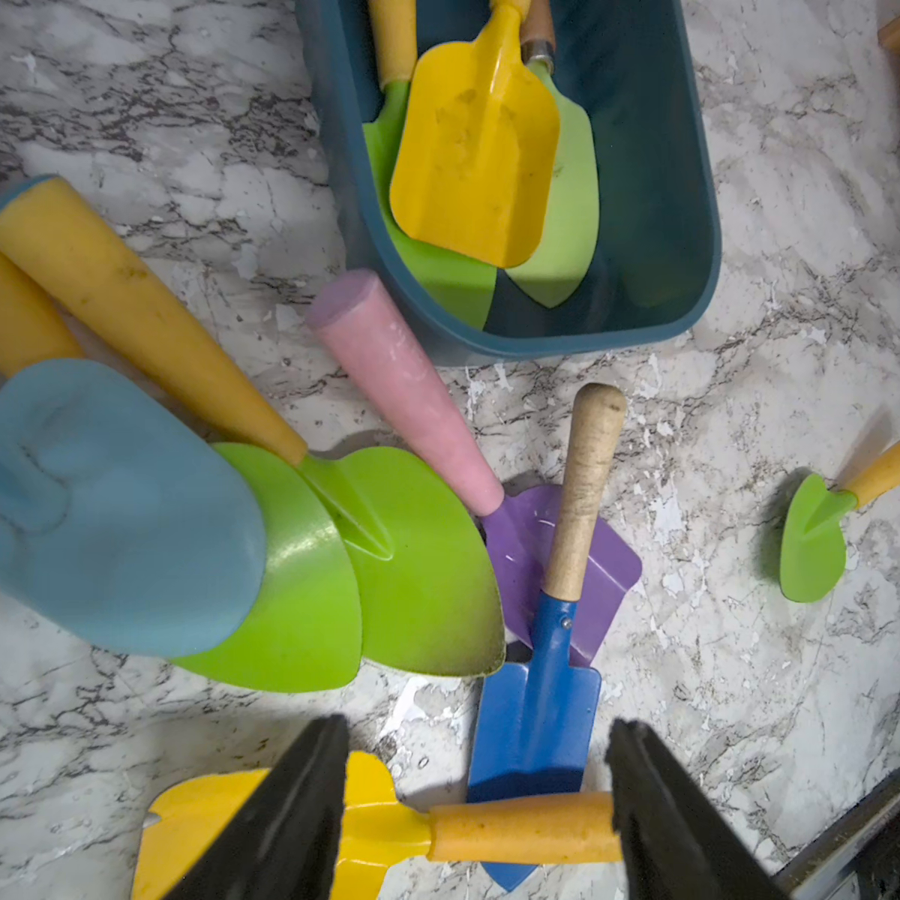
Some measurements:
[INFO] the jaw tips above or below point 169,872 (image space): above
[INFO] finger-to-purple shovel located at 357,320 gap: 10.8cm
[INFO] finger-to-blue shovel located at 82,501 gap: 12.4cm
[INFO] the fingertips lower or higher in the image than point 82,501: lower
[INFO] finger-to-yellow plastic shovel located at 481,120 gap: 22.1cm
